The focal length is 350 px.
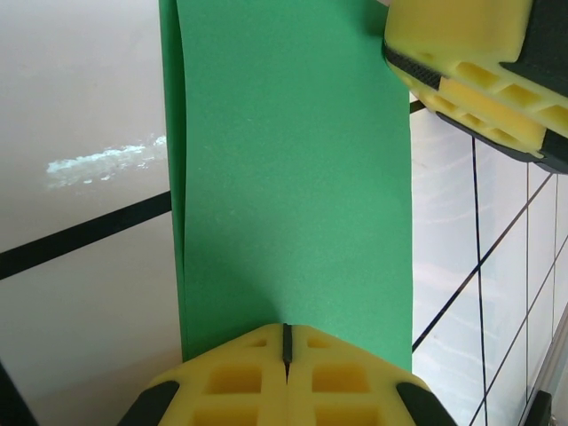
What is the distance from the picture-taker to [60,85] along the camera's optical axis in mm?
58

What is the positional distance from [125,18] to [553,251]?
16.37 inches

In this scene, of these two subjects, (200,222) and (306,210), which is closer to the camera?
(200,222)

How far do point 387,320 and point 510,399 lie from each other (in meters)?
0.238

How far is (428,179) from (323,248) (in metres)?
0.071

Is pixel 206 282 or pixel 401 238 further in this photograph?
pixel 401 238

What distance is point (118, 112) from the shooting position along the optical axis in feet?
0.211

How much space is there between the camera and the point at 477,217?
195 mm

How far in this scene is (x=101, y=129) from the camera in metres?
0.063

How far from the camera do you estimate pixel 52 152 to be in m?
0.058

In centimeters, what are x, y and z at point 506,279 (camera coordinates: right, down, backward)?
(15.6, 4.5, -24.3)

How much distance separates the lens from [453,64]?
0.091 m

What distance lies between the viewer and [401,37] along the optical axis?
0.316 feet

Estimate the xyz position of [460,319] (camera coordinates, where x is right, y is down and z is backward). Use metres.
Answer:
(0.097, 0.057, -0.190)

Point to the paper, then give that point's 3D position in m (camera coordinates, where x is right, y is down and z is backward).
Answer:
(293, 177), at (0.003, -0.010, -0.096)

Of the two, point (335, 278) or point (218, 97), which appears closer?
point (218, 97)

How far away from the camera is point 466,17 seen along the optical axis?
3.19 inches

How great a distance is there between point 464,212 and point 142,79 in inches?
6.63
